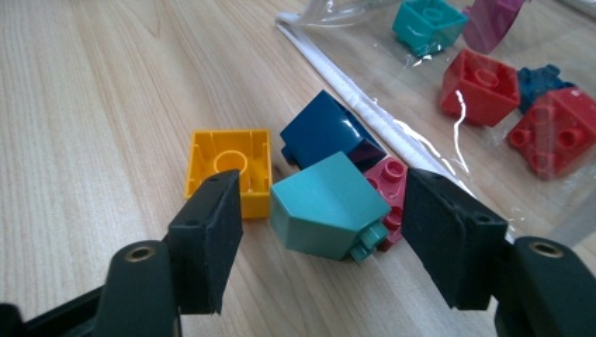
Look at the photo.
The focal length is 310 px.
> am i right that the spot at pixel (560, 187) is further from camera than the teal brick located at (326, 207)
yes
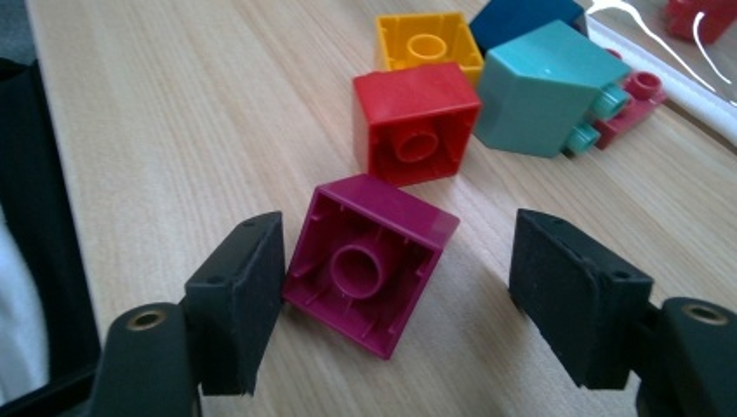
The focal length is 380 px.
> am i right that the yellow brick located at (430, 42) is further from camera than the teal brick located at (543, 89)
yes
